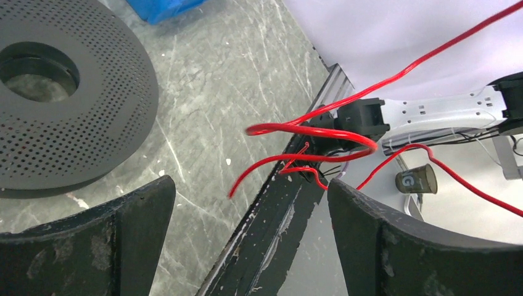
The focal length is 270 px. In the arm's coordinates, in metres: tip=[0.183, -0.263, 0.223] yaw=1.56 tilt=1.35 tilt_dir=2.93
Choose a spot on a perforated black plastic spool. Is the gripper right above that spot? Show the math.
Perforated black plastic spool: pixel (70, 138)
Going straight down, the gripper lands at: (129, 217)
Error right in the image ≈ -0.078 m
Error up in the image ≈ 0.051 m
Image right, in the arm's axes = (cos(yaw), sin(yaw)) = (cos(1.56), sin(1.56)) = (0.011, 1.000)
Image up, in the arm's axes = (-sin(yaw), cos(yaw)) = (-1.000, 0.011)
Move = error right × image right + error up × image up = -0.078 × (0.011, 1.000) + 0.051 × (-1.000, 0.011) = (-0.052, -0.077) m
Goal = tip + move = (0.183, -0.263) + (-0.052, -0.077) = (0.131, -0.340) m
Distance to move = √((-0.052)² + (-0.077)²) = 0.093 m
Lined up (within 0.02 m)? 0.093 ≥ 0.02, so no
